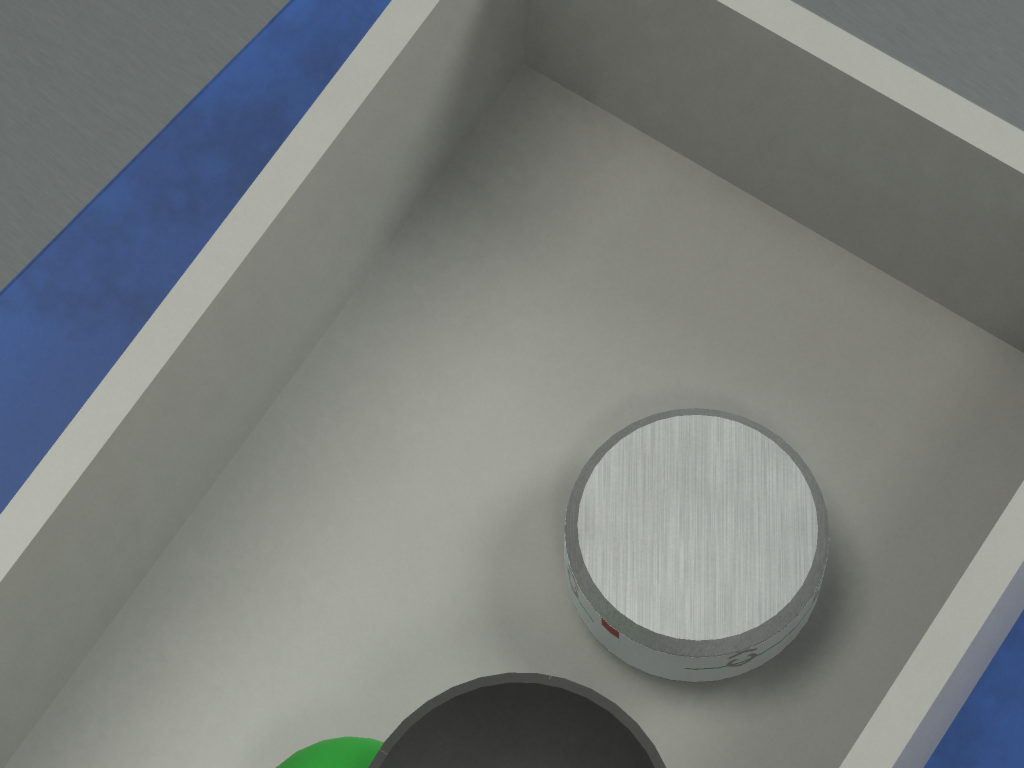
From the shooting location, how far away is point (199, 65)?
85.74 inches

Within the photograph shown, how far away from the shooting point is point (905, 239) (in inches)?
44.87

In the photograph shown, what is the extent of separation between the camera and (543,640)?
112.0 centimetres

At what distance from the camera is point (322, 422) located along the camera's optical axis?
115.0 cm

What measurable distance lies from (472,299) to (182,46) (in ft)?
3.450

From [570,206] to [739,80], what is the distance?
3.65 inches

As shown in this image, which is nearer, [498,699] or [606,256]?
[498,699]

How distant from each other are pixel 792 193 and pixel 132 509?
252mm

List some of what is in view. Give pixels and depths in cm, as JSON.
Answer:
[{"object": "can", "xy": [695, 544], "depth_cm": 109.5}]

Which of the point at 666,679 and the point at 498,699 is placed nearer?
the point at 498,699

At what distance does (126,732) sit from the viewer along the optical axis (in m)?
1.109

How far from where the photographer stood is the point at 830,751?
1.105m

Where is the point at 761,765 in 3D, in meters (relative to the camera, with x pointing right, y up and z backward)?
(0.080, -0.123, -1.103)

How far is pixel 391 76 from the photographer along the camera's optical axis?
107.7 cm

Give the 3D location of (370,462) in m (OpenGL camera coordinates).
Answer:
(-0.047, -0.026, -1.144)

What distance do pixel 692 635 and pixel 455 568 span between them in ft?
0.297

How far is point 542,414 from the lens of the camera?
45.30 inches
